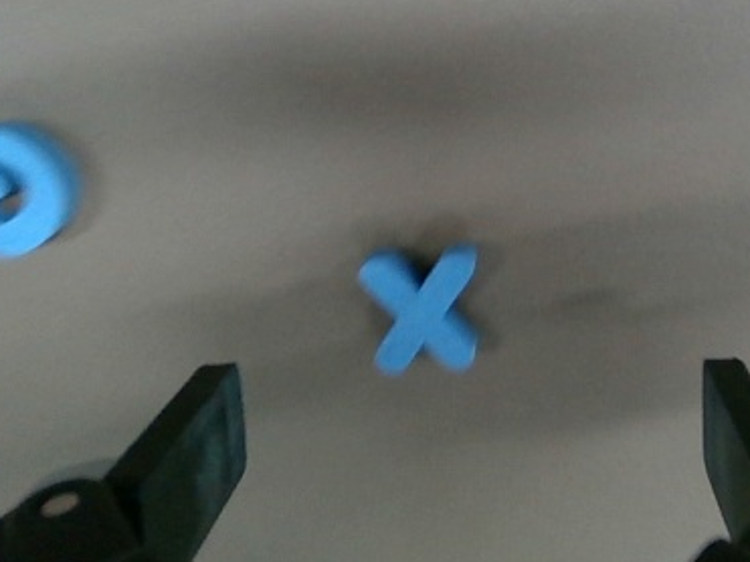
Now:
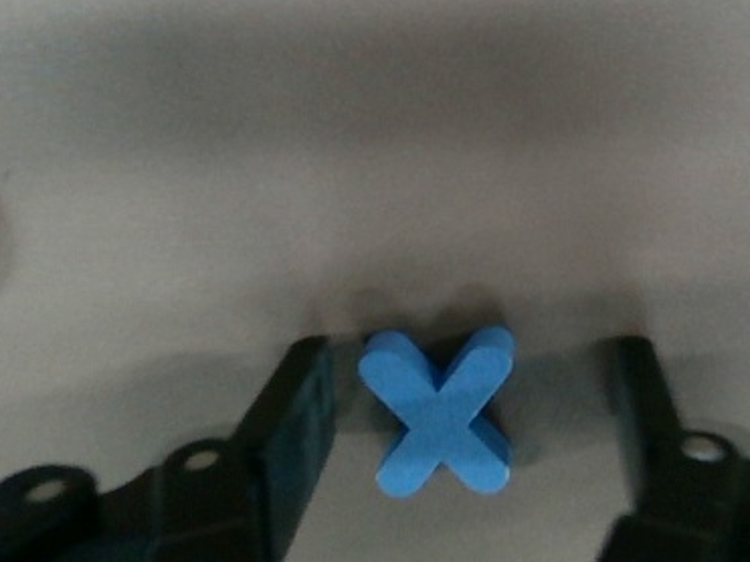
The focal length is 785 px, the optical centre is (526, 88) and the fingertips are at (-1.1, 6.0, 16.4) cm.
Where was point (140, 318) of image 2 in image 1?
[202, 246]
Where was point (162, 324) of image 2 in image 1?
[217, 251]
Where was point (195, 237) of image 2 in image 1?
[246, 185]
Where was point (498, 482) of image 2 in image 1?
[466, 361]
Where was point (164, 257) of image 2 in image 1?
[225, 200]
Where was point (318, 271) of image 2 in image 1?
[340, 209]
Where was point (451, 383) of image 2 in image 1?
[427, 286]
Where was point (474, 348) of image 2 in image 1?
[446, 259]
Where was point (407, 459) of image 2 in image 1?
[396, 345]
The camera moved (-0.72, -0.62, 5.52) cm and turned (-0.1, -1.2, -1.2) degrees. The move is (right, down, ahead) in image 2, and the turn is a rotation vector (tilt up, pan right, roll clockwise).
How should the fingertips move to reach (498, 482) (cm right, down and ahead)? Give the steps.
In image 1: (466, 361)
Lens distortion: small
Without the rotation = (466, 361) rotated by (0.1, 1.2, 1.2) degrees = (477, 358)
Disparity in y = 358 - 482 = -124 px
Pixels from centre = 358 - 88 = 270 px
Depth = (focal length * move down - pixels from centre * move ahead) / disparity = (785 * (-0.62) - 270 * 5.52) / (-124) = (-486.7 - 1490.4) / (-124) = -1977.1 / (-124) = 15.9 cm
Right of the camera = (x - centre x) * depth / focal length = (498 - 526) * 15.9 / 785 = -0.6 cm
Down from the camera = (y - centre y) * depth / focal length = (482 - 88) * 15.9 / 785 = 8.0 cm
From the fingertips = (right, down, depth) - fingertips = (-0.6, 8.0, 15.9) - (-1.1, 6.0, 16.4) = (0.5, 2.0, -0.5) cm
Between the fingers? no
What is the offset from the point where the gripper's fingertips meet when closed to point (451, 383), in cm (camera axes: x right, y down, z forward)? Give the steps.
In image 1: (427, 286)
Lens distortion: small
Without the rotation = (427, 286) rotated by (0.1, 1.2, 1.2) degrees = (440, 282)
Disparity in y = 282 - 383 = -101 px
Pixels from centre = 282 - 88 = 194 px
Depth = (focal length * move down - pixels from centre * move ahead) / disparity = (785 * (-0.62) - 194 * 5.52) / (-101) = (-486.7 - 1070.88) / (-101) = -1557.58 / (-101) = 15.4 cm
Right of the camera = (x - centre x) * depth / focal length = (451 - 526) * 15.4 / 785 = -1.5 cm
Down from the camera = (y - centre y) * depth / focal length = (383 - 88) * 15.4 / 785 = 5.8 cm
From the fingertips = (right, down, depth) - fingertips = (-1.5, 5.8, 15.4) - (-1.1, 6.0, 16.4) = (-0.4, -0.2, -1.0) cm
Between the fingers? yes
